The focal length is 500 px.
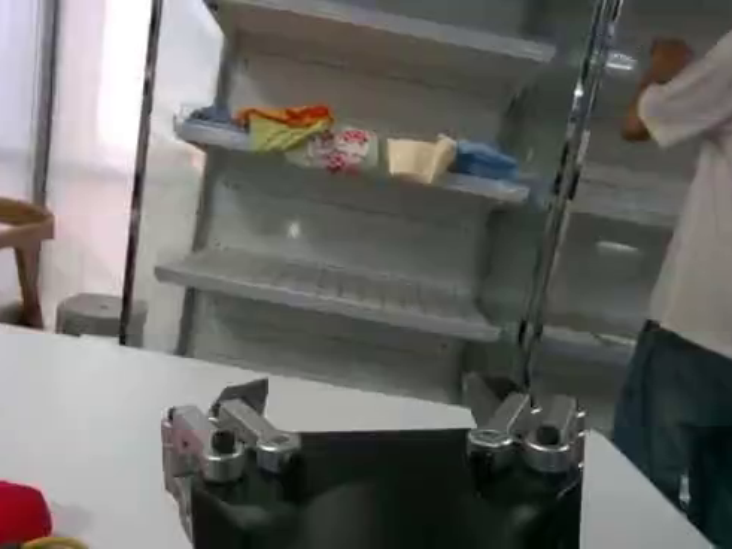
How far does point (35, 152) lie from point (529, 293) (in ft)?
5.86

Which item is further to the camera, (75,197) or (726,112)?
(75,197)

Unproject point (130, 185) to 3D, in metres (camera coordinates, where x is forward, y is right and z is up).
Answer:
(1.804, -0.870, 0.326)

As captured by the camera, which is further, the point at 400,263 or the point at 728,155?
the point at 400,263

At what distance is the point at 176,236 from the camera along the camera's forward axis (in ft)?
4.51

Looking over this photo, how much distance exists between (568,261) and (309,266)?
0.77m

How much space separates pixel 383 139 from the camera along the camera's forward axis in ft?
3.99

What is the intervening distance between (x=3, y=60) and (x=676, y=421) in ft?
7.51

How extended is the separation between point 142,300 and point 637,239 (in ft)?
4.00

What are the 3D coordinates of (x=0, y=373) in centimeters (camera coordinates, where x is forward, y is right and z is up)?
(44.9, -34.2, -9.3)

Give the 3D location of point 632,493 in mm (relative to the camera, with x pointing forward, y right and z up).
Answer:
(452, 246, -201)

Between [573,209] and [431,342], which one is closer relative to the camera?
[573,209]

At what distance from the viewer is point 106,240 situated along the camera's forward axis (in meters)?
1.84

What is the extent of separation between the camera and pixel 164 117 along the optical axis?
1.17 meters

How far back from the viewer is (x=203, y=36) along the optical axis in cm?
133.4

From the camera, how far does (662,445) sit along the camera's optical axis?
88.4 cm

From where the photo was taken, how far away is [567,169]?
1096 mm

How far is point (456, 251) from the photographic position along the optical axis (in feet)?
5.20

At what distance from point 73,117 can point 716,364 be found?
2030mm

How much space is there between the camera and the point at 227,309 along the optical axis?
161.2 centimetres

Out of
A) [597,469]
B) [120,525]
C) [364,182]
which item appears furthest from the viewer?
[364,182]

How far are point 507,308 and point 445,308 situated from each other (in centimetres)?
16.8

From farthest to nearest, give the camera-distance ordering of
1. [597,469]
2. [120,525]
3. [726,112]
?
[726,112] → [597,469] → [120,525]
